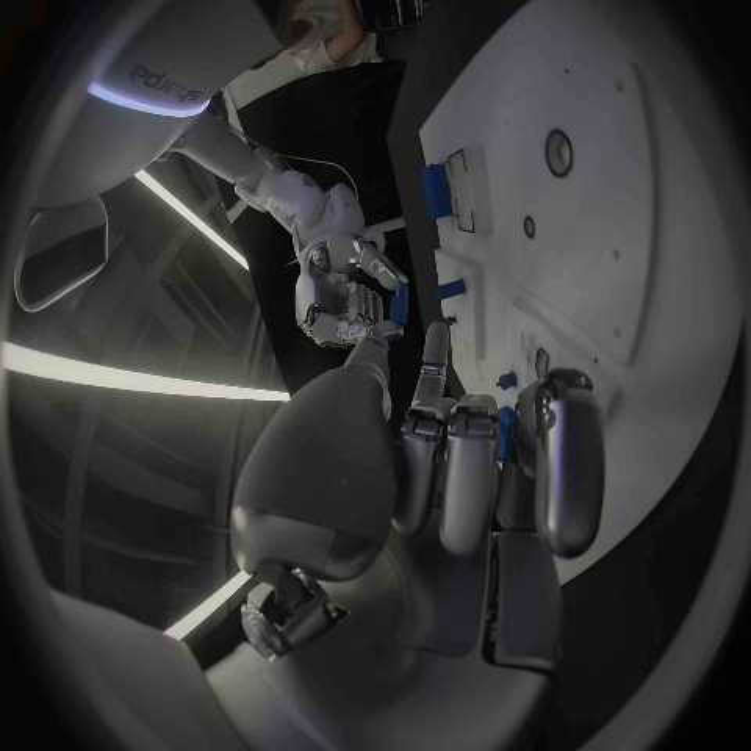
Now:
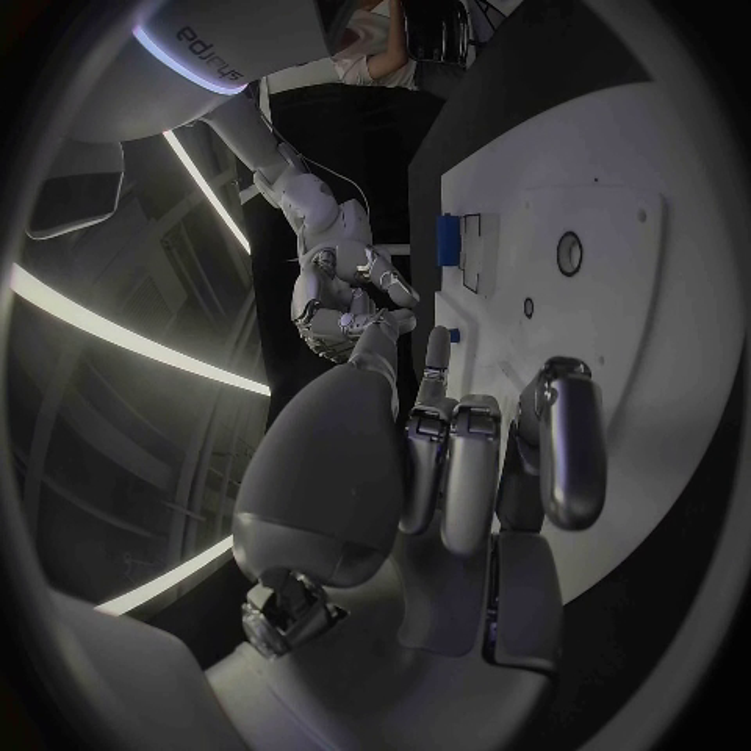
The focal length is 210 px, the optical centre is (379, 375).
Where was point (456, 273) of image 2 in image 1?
[450, 221]
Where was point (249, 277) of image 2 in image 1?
[252, 292]
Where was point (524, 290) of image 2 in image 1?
[522, 209]
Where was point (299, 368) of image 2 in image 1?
[316, 366]
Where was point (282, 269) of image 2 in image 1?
[281, 277]
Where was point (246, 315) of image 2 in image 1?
[255, 329]
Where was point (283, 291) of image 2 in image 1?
[285, 298]
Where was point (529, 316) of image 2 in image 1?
[532, 236]
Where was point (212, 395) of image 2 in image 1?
[235, 414]
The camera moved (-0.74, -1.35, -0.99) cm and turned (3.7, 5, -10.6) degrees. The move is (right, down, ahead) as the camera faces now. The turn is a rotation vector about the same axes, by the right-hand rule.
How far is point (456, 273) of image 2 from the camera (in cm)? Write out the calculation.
Same point in image 1: (450, 221)
Lens distortion: too large to triangulate
Depth by eye ~ 28.8 cm
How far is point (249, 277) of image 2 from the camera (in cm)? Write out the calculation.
Same point in image 1: (252, 292)
Lens distortion: too large to triangulate
Depth by eye ~ 220.0 cm
